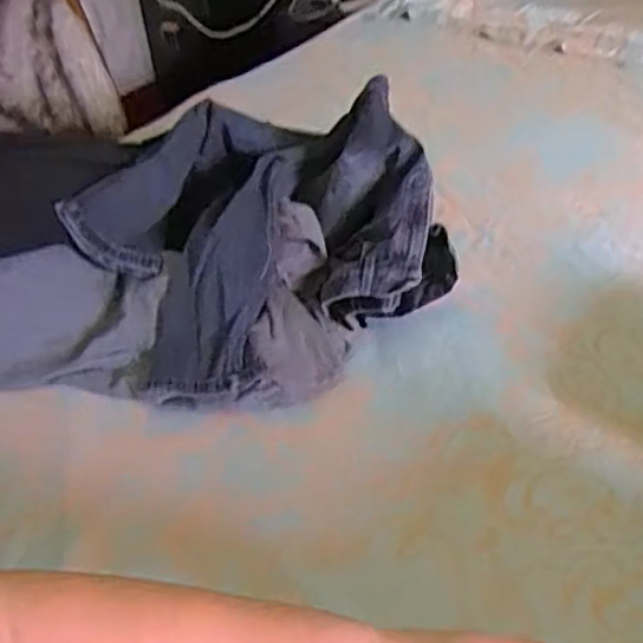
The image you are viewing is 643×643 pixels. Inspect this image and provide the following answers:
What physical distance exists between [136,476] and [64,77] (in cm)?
199.5

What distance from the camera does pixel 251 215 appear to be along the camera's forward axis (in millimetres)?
943

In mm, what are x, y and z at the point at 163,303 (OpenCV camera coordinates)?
(-199, -17, 902)

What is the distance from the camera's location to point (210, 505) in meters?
0.735

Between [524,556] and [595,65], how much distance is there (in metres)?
1.360

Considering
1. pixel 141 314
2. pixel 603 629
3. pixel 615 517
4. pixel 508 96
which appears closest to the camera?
pixel 603 629

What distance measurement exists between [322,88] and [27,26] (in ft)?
3.418

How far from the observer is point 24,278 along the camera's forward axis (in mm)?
899

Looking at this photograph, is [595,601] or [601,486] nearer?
[595,601]

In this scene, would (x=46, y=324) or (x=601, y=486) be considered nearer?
(x=601, y=486)

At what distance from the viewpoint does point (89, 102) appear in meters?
2.534

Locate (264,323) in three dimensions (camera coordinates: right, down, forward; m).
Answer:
(-0.068, 0.007, 0.845)

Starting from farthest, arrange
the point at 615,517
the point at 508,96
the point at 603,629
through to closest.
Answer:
the point at 508,96, the point at 615,517, the point at 603,629

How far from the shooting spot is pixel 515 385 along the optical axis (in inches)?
32.15

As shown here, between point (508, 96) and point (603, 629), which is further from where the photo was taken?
point (508, 96)

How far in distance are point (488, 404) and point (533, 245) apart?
0.377 m

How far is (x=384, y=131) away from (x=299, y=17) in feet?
5.914

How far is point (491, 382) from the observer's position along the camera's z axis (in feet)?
2.711

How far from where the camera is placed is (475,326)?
90.3 centimetres

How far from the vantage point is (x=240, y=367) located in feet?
2.615

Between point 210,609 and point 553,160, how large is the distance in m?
1.099

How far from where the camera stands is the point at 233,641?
38.0 cm

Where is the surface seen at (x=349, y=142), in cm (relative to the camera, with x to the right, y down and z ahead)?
(3.9, -22.9, 96.3)
